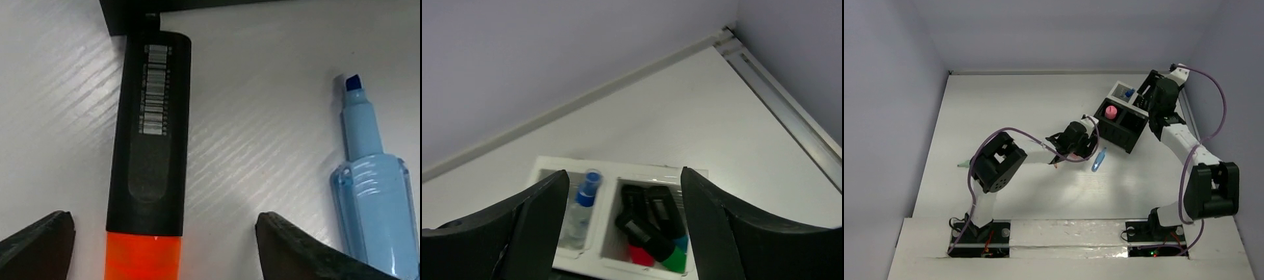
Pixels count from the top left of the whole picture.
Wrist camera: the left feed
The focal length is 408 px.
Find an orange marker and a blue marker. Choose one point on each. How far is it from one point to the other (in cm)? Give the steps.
Orange marker: pixel (148, 188), depth ≈ 13.9 cm
Blue marker: pixel (374, 201), depth ≈ 15.1 cm
Difference in the image plane ≈ 8.4 cm
Depth difference = 15.1 - 13.9 = 1.2 cm
Straight-line distance = √(difference in the image plane² + depth difference²) = √(8.4² + 1.2²) = 8.5 cm
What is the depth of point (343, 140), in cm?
16.0
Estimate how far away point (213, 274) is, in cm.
15.6
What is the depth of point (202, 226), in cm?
15.6
